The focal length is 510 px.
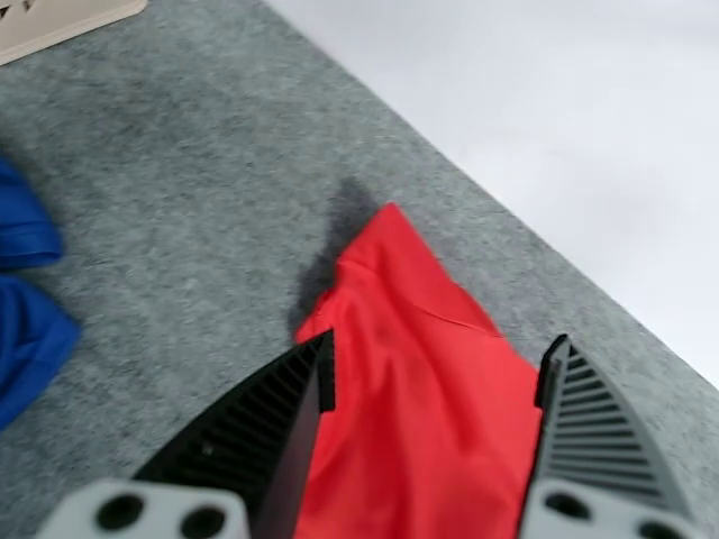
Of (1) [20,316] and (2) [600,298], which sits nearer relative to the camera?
(1) [20,316]

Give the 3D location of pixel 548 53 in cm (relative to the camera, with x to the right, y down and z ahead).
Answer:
(11.2, -12.0, 29.1)

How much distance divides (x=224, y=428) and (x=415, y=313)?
9.70 inches

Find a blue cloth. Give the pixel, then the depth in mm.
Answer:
(23, 292), 268 mm

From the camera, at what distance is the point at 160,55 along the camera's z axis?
0.336 m

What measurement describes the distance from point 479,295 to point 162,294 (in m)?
0.209

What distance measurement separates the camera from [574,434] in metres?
0.089

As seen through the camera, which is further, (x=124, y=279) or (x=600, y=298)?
(x=600, y=298)

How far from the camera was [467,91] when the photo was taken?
1.125 feet

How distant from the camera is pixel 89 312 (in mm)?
282

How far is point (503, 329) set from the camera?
1.179 feet

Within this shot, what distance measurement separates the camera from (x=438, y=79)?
0.349 metres

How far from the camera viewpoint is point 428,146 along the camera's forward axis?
38.4cm

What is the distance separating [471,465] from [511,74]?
0.797ft

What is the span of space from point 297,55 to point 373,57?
0.180ft

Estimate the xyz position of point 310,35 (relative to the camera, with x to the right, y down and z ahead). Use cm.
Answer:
(-3.0, -16.7, 37.1)

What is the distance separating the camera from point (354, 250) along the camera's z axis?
334mm
